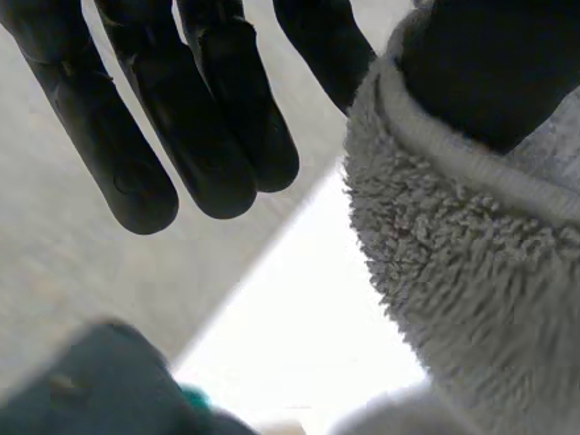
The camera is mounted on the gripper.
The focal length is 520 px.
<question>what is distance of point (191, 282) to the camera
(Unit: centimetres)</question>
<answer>Its depth is about 70.6 cm.</answer>
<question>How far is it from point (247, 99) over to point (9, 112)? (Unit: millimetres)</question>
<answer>Around 581 mm, point to point.</answer>
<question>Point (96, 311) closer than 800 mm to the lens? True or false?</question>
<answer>true</answer>
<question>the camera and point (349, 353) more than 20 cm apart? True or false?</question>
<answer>true</answer>
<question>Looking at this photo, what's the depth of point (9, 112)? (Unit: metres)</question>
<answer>It's 0.608 m away.</answer>
